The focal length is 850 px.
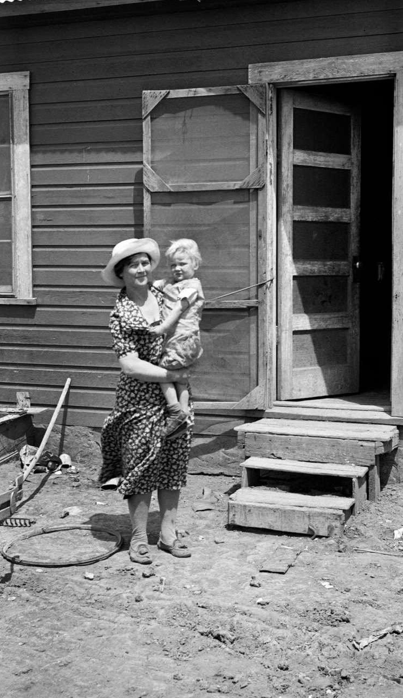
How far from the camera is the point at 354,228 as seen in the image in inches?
280

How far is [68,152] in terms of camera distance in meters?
7.12

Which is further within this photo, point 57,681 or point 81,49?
point 81,49

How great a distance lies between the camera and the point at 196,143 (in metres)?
6.58

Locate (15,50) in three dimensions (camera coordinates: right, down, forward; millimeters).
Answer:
(-1570, -2521, 7218)

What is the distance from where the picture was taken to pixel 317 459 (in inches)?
232

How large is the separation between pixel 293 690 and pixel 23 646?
124 cm

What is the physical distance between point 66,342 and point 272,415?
6.31 ft

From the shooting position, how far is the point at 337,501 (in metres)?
5.38

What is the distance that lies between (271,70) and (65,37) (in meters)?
1.84

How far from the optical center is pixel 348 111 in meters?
6.93

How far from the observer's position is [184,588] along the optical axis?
4.41 meters

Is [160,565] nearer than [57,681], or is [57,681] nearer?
[57,681]

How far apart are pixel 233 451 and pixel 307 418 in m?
0.69

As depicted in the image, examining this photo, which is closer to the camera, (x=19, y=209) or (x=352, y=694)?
(x=352, y=694)

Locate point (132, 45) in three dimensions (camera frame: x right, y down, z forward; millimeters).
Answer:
(-548, -2424, 6844)

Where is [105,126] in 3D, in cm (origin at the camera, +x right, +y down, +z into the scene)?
(-79, -182, 698)

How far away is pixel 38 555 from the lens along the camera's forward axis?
16.4ft

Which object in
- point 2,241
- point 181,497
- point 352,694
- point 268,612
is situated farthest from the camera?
point 2,241

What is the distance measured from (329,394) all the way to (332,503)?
1831mm

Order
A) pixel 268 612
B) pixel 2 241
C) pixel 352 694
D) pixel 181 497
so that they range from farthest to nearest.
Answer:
pixel 2 241
pixel 181 497
pixel 268 612
pixel 352 694

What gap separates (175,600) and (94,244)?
364 centimetres

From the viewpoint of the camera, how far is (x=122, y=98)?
6905 mm
